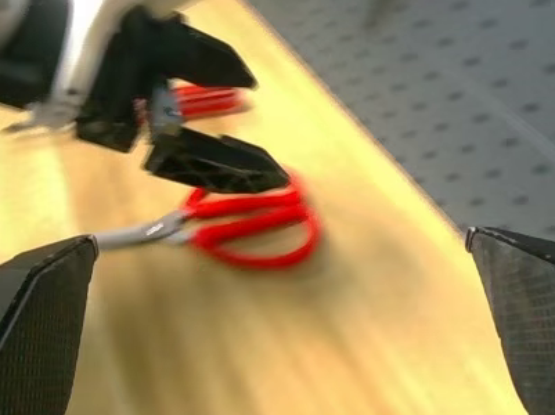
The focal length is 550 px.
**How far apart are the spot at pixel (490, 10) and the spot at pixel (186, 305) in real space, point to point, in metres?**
Best guess: 0.234 m.

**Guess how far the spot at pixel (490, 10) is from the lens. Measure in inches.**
Estimated at 12.1 in.

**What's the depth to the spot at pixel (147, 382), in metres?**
Somewhere near 0.271 m.

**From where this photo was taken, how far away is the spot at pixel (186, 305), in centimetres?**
It's about 30.7 cm away.

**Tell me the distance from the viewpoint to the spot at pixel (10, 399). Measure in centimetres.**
6.5 cm, roughly.

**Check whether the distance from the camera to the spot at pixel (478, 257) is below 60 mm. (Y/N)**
N.

